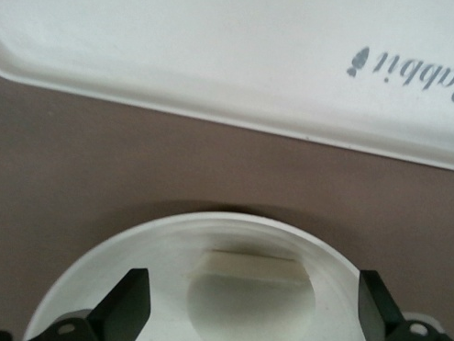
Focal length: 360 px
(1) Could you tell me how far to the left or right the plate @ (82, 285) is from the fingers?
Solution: left 8.8 cm
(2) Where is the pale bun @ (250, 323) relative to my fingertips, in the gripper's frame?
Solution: left 0.2 cm, down 2.2 cm, forward 1.1 cm
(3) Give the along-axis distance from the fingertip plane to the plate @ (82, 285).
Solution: about 1.3 cm
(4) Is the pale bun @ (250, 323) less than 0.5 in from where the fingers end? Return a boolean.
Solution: false
